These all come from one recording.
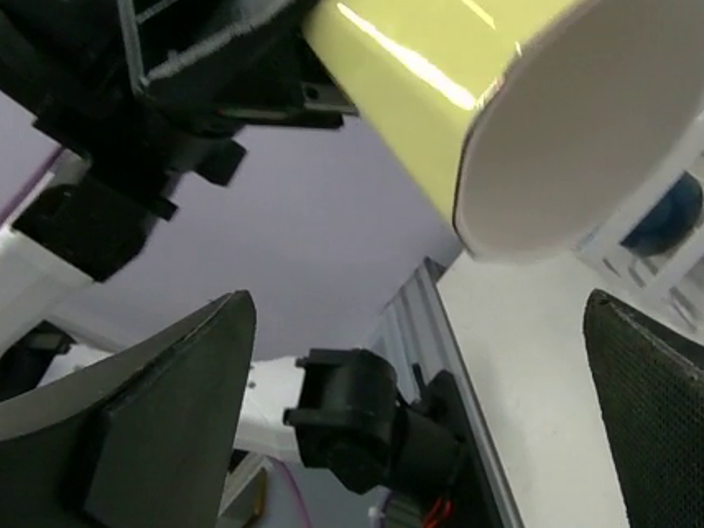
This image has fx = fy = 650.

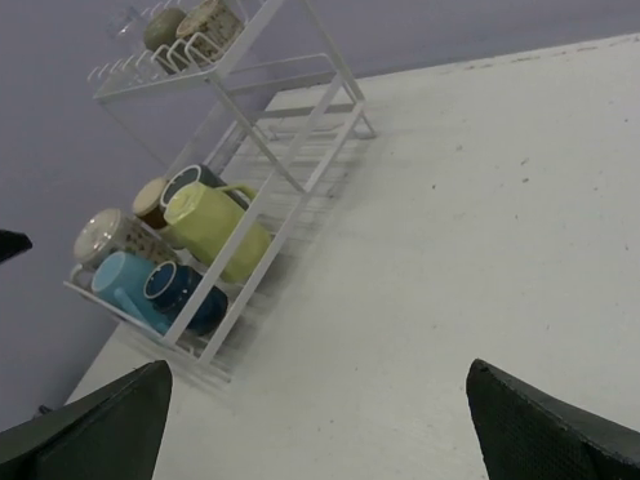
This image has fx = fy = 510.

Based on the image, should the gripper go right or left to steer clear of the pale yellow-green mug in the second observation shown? Right
